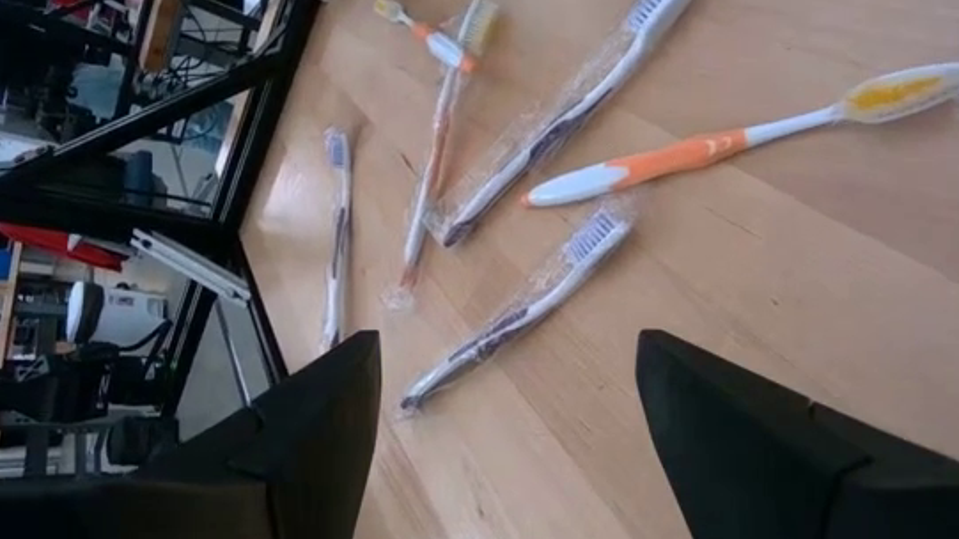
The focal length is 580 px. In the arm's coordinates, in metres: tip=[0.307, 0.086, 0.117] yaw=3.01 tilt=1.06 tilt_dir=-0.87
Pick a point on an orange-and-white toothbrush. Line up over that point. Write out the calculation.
Orange-and-white toothbrush: at (903, 93)
Spot straight below the gripper: (813, 380)
Offset right in the image ≈ 0.042 m
Offset up in the image ≈ 0.081 m
Image right, in the arm's axes = (cos(yaw), sin(yaw)) = (cos(3.01), sin(3.01)) = (-0.991, 0.131)
Image up, in the arm's axes = (-sin(yaw), cos(yaw)) = (-0.131, -0.991)
Move = offset right × image right + offset up × image up = 0.042 × (-0.991, 0.131) + 0.081 × (-0.131, -0.991) = (-0.052, -0.075) m
Goal = tip + move = (0.307, 0.086) + (-0.052, -0.075) = (0.255, 0.011) m
Distance to move = √((-0.052)² + (-0.075)²) = 0.091 m
Lined up before the move (within 0.02 m)? 0.091 ≥ 0.02, so no
